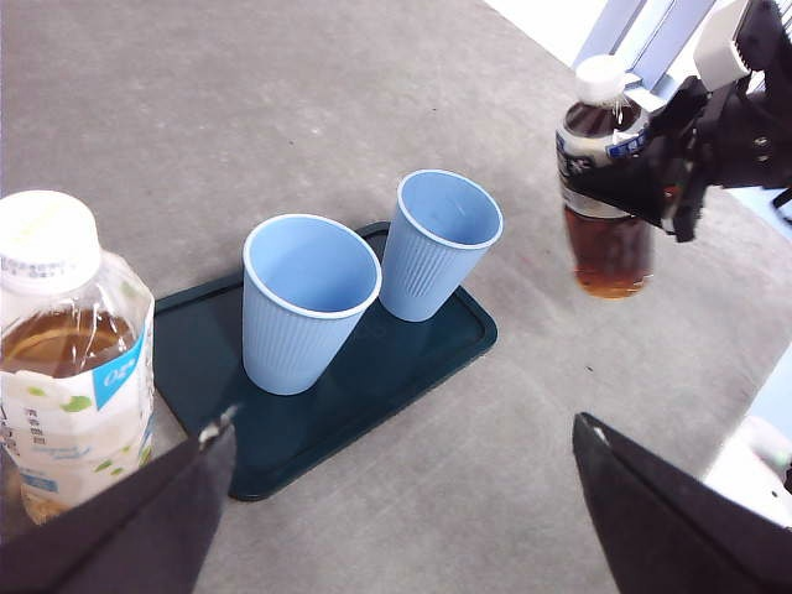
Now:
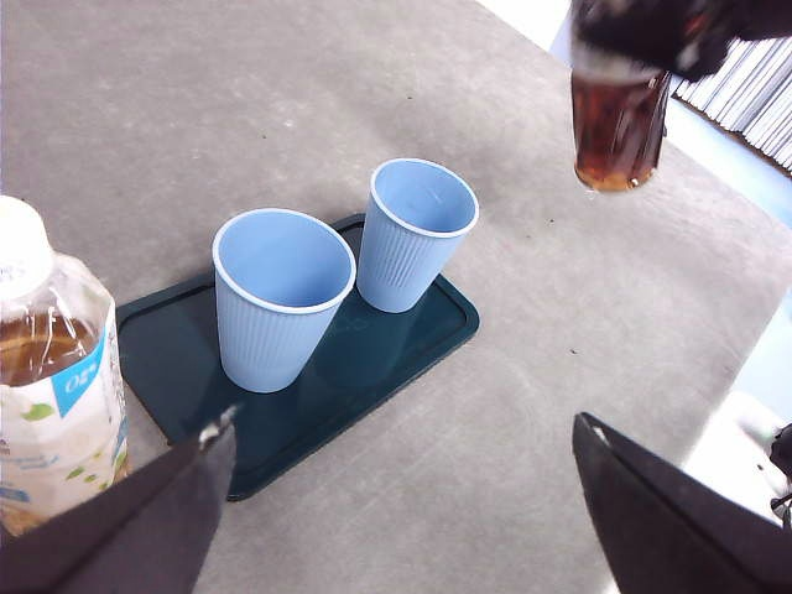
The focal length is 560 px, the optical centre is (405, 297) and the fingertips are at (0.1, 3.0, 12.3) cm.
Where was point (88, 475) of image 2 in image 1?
[115, 468]
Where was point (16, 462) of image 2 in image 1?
[50, 452]
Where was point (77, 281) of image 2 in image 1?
[120, 279]
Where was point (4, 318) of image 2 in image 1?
[51, 310]
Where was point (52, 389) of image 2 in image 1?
[92, 382]
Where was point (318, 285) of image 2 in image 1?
[344, 291]
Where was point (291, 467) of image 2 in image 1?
[309, 469]
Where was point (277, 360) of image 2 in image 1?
[299, 363]
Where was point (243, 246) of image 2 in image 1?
[273, 250]
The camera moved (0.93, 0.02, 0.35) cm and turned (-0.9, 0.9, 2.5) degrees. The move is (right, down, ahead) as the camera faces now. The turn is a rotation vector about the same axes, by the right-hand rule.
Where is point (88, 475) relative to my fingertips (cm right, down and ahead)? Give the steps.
Match in image 1: (115, 468)
Lens distortion: small
With the camera's turn undone = (115, 468) rotated by (0.9, -0.9, -2.5) degrees = (113, 472)
Parallax in x = 113 - 88 = 25 px
Pixels from centre = 113 - 405 = -292 px
Depth = (focal length * move right - pixels from centre * move ahead) / parallax = (560 * 0.93 - (-292) * 0.35) / 25 = (520.8 - (-102.2)) / 25 = 623 / 25 = 24.9 cm
Right of the camera = (x - centre x) * depth / focal length = (88 - 405) * 24.9 / 560 = -14.1 cm
Down from the camera = (y - centre y) * depth / focal length = (475 - 297) * 24.9 / 560 = 7.9 cm
From the fingertips = (right, down, depth) - fingertips = (-14.1, 7.9, 24.9) - (0.1, 3.0, 12.3) = (-14.2, 4.9, 12.6) cm
Is that point where the fingertips would close? no
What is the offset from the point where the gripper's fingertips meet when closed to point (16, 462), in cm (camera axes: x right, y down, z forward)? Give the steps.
Match in image 1: (50, 452)
Lens distortion: small
With the camera's turn undone = (50, 452) rotated by (0.9, -0.9, -2.5) degrees = (46, 460)
Parallax in x = 46 - 16 = 30 px
Pixels from centre = 46 - 405 = -359 px
Depth = (focal length * move right - pixels from centre * move ahead) / parallax = (560 * 0.93 - (-359) * 0.35) / 30 = (520.8 - (-125.65)) / 30 = 646.45 / 30 = 21.5 cm
Right of the camera = (x - centre x) * depth / focal length = (16 - 405) * 21.5 / 560 = -14.9 cm
Down from the camera = (y - centre y) * depth / focal length = (462 - 297) * 21.5 / 560 = 6.3 cm
From the fingertips = (right, down, depth) - fingertips = (-14.9, 6.3, 21.5) - (0.1, 3.0, 12.3) = (-15.0, 3.3, 9.2) cm
Is that point where the fingertips would close? no
